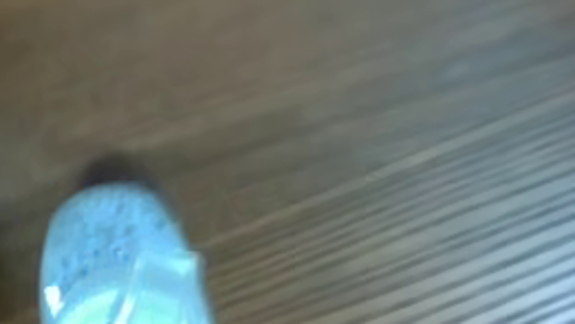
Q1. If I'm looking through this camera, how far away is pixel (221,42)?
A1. roughly 28.6 cm

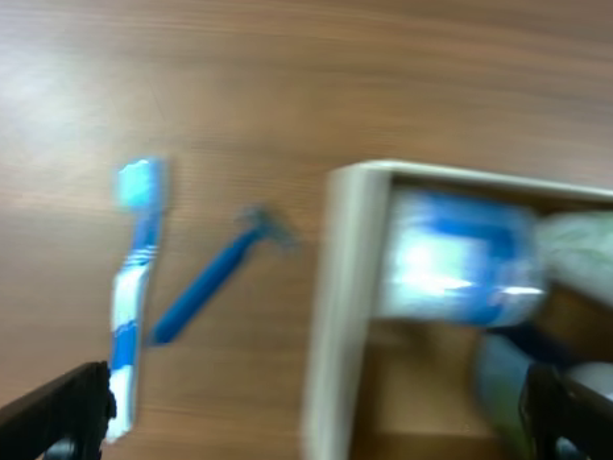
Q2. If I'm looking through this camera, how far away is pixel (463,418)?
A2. roughly 30.8 cm

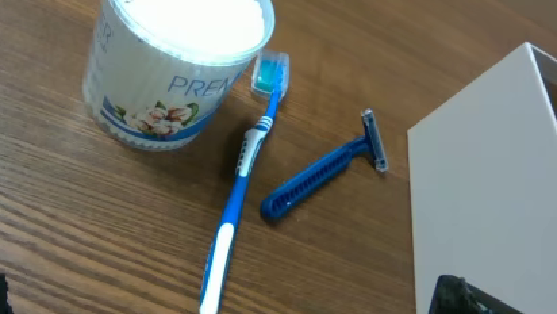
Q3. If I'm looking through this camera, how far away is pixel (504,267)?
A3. roughly 22.9 cm

